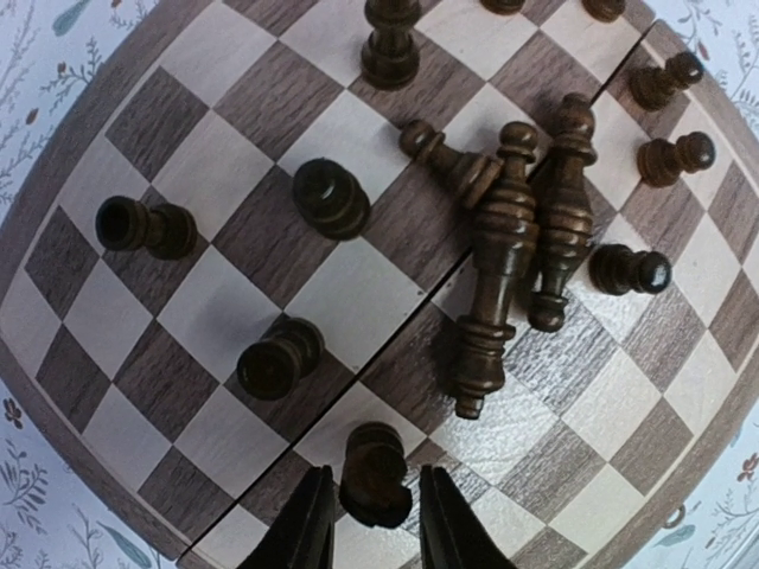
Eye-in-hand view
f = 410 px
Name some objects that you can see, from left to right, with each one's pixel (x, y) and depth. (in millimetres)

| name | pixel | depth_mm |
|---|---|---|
| dark wooden chess piece | [167, 231] | 100 |
| wooden chessboard | [225, 262] | 113 |
| dark wooden chess piece | [291, 349] | 87 |
| dark wooden chess piece | [327, 197] | 72 |
| dark wooden chess piece | [372, 491] | 77 |
| dark wooden chess piece | [390, 59] | 97 |
| dark wooden chess piece | [469, 176] | 96 |
| dark wooden chess piece | [505, 234] | 96 |
| dark wooden chess piece | [565, 216] | 95 |
| dark wooden chess piece | [614, 269] | 101 |
| dark wooden chess piece | [652, 88] | 102 |
| dark wooden chess piece | [661, 161] | 101 |

